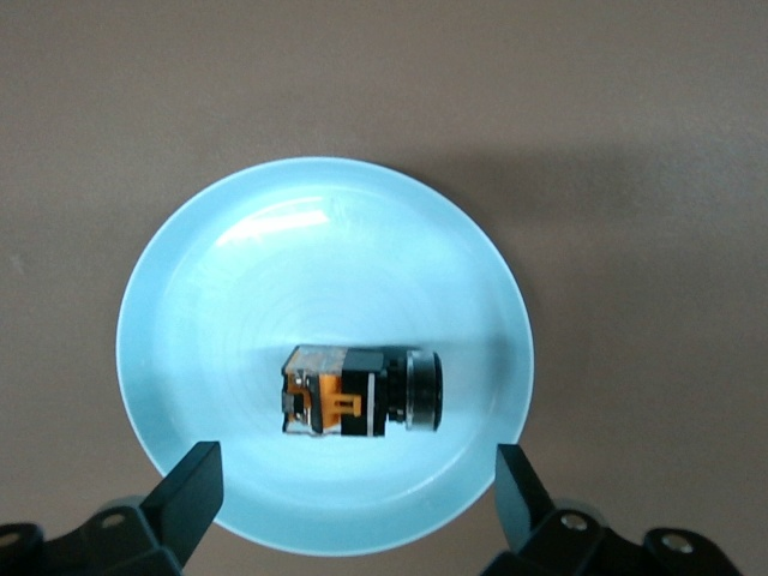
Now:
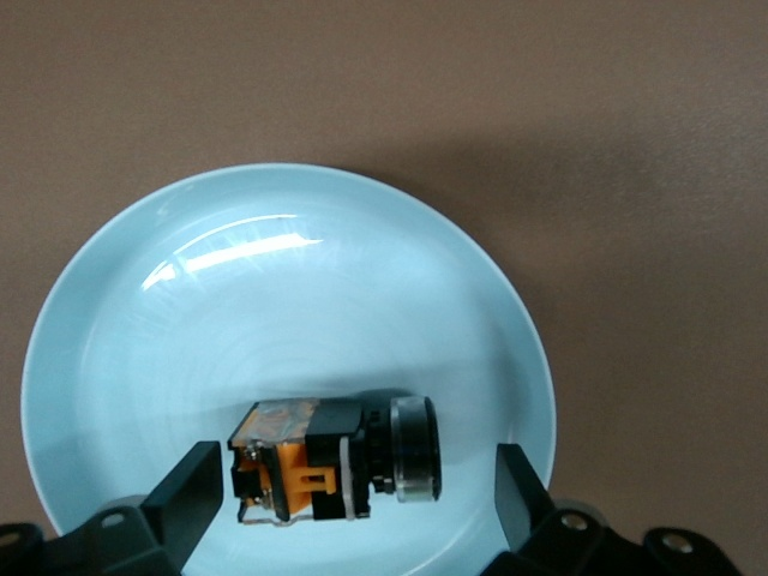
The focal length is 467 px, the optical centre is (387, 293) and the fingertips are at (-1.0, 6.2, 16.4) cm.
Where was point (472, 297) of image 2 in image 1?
[479, 280]
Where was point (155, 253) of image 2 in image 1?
[229, 218]
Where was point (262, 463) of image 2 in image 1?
[305, 388]
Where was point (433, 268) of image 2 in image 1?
[451, 252]
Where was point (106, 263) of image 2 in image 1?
[191, 223]
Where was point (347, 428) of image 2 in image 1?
[374, 367]
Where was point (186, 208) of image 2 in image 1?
[259, 184]
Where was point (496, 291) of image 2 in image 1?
[499, 277]
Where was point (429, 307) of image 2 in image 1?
[443, 284]
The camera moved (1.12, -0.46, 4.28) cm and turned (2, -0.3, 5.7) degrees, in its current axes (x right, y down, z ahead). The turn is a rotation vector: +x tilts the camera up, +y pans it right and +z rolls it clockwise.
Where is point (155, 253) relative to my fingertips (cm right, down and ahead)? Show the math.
Match in image 1: (229, 218)
Lens distortion: small
Corrected for the turn = (229, 218) rotated by (-2, 0.3, -5.7) degrees = (227, 251)
Disparity in x = 227 − 155 = 72 px
Pixels from centre = 227 − 387 = -160 px
Depth = (focal length × move right − pixels from centre × move ahead) ÷ disparity = (467 × 1.12 − (-160) × 4.28) ÷ 72 = (523.04 − (-684.8)) ÷ 72 = 1207.84 ÷ 72 = 16.8 cm
Right of the camera = (x − centre x) × depth ÷ focal length = (155 − 387) × 16.8 ÷ 467 = -8.3 cm
Down from the camera = (y − centre y) × depth ÷ focal length = (253 − 293) × 16.8 ÷ 467 = -1.4 cm
Offset = (right, down, depth) − fingertips = (-8.3, -1.4, 16.8) − (-1.0, 6.2, 16.4) = (-7.3, -7.6, 0.4) cm
Between the fingers? no
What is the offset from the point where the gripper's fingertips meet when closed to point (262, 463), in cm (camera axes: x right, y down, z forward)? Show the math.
Match in image 1: (305, 388)
Lens distortion: small
Corrected for the turn = (305, 388) rotated by (-2, 0.3, -5.7) degrees = (318, 413)
Disparity in x = 318 − 262 = 56 px
Pixels from centre = 318 − 387 = -69 px
Depth = (focal length × move right − pixels from centre × move ahead) ÷ disparity = (467 × 1.12 − (-69) × 4.28) ÷ 56 = (523.04 − (-295.32)) ÷ 56 = 818.36 ÷ 56 = 14.6 cm
Right of the camera = (x − centre x) × depth ÷ focal length = (262 − 387) × 14.6 ÷ 467 = -3.9 cm
Down from the camera = (y − centre y) × depth ÷ focal length = (463 − 293) × 14.6 ÷ 467 = 5.3 cm
Offset = (right, down, depth) − fingertips = (-3.9, 5.3, 14.6) − (-1.0, 6.2, 16.4) = (-2.9, -0.9, -1.8) cm
Between the fingers? maybe
